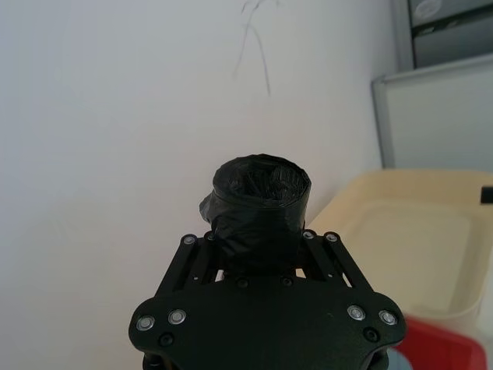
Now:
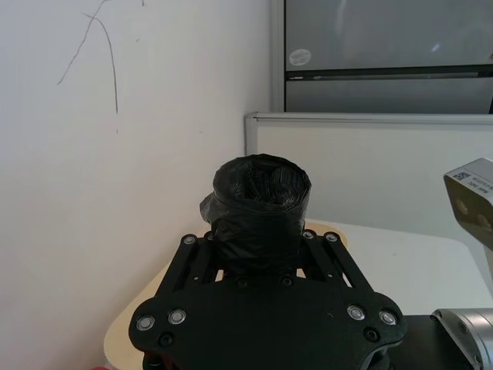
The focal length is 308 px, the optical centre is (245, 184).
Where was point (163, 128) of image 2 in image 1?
[302, 102]
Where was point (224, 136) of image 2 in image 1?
[354, 104]
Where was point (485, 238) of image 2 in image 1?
out of view
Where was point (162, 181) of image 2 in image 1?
[305, 148]
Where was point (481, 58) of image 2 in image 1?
out of view
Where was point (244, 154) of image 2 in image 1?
[375, 120]
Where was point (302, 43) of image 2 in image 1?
out of view
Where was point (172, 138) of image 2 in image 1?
[309, 110]
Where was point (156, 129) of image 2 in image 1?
[296, 104]
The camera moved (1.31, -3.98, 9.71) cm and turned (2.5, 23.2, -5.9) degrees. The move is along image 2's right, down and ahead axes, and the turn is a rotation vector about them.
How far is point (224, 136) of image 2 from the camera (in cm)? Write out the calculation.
In image 1: (354, 104)
Lens distortion: small
Without the rotation = (354, 104) rotated by (-2.5, -23.2, 5.9) degrees = (231, 127)
Disparity in y = 127 − 136 = -9 px, too small to triangulate
Depth ≈ 71.1 cm
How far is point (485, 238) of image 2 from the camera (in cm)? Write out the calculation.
In image 1: out of view, so can't triangulate
Depth ≈ 17.3 cm
